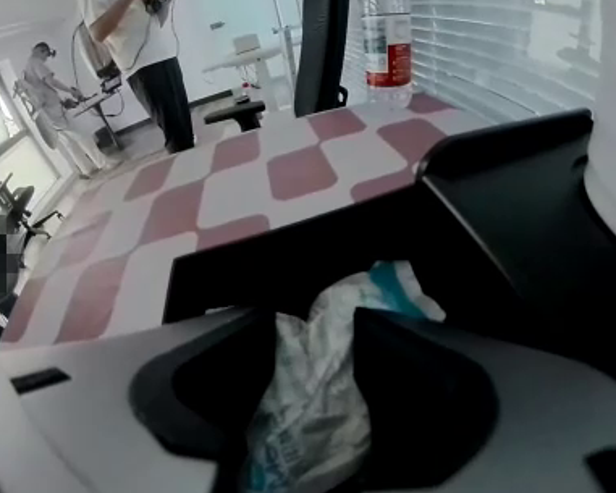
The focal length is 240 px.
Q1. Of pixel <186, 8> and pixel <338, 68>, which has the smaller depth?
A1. Pixel <338, 68>.

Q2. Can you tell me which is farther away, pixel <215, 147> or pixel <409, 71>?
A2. Pixel <215, 147>.

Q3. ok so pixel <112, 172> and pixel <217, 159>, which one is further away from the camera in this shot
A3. Pixel <112, 172>.

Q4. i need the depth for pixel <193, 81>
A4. ~2.770 m.

